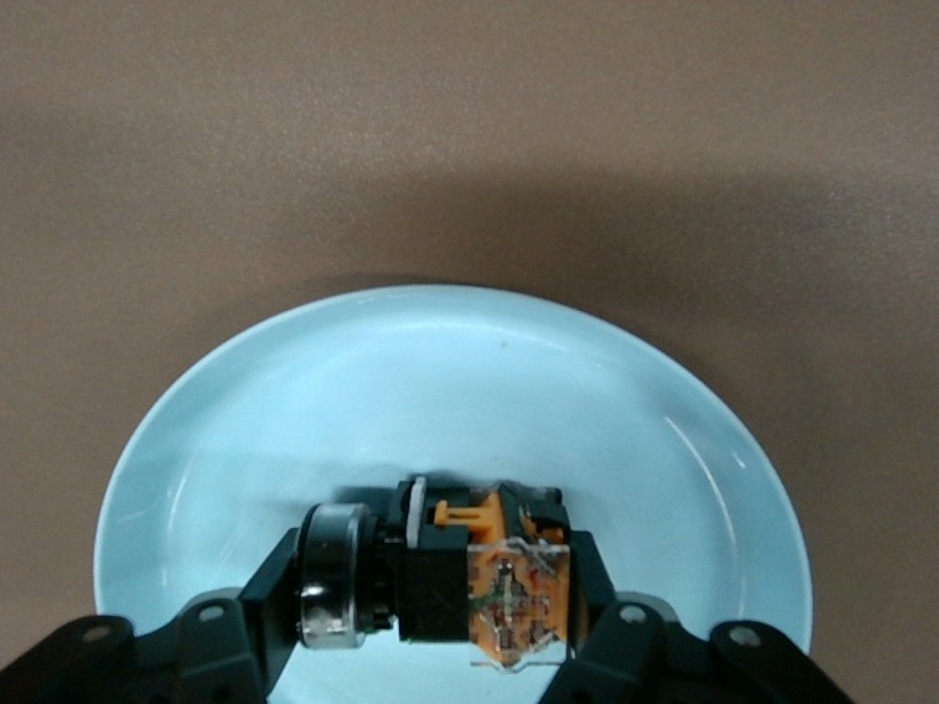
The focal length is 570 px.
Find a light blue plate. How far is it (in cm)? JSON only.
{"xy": [379, 387], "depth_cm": 14.8}
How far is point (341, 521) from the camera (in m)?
0.136
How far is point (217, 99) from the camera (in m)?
0.135
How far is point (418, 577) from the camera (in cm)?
13.1
